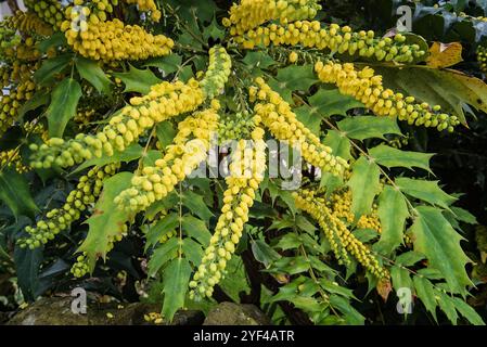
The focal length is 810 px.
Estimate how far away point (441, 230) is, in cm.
73.7
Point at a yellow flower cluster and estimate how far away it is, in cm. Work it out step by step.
Pixel: (132, 119)
Edge pixels: (37, 167), (228, 72)
Apparent span = √((228 - 37)² + (167 - 72)²) = 213 px
True span ≈ 16.8 cm
Distance = focal length × true span / apparent span = 810 × 16.8 / 213 = 63.9 cm
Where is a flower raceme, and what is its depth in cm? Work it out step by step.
Pixel: (331, 40)
Edge pixels: (235, 31), (424, 53)
Apparent span = √((424 - 235)² + (53 - 31)²) = 190 px
True span ≈ 17.3 cm
Distance = focal length × true span / apparent span = 810 × 17.3 / 190 = 73.8 cm
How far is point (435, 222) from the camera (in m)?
0.742
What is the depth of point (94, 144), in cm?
59.4
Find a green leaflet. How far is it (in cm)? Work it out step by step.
Pixel: (106, 218)
Edge pixels: (90, 268), (123, 172)
Apparent span = √((123 - 90)² + (268 - 172)²) = 102 px
True span ≈ 8.5 cm
Distance = focal length × true span / apparent span = 810 × 8.5 / 102 = 67.5 cm
